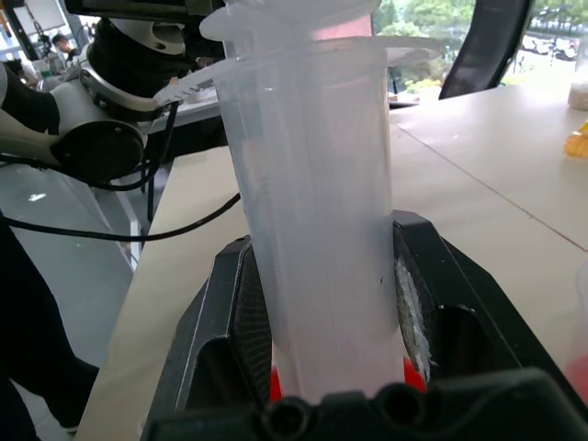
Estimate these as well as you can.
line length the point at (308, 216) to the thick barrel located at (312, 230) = 3 millimeters
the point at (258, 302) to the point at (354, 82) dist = 50 millimeters
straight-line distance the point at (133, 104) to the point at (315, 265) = 246 millimeters
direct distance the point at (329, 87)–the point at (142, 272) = 308 millimeters
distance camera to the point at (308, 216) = 74 millimeters
